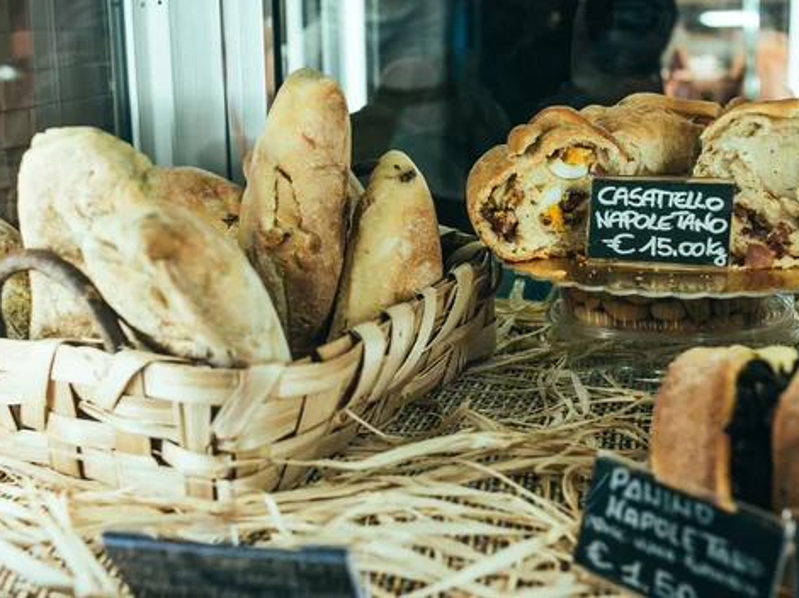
- How wide does the hand have to open to take the baguette at 300,203 in cm?
- Around 7.1 cm.
- How far away from the viewer does the wicker basket at 208,401 sit in cm?
- Around 94.2 cm.
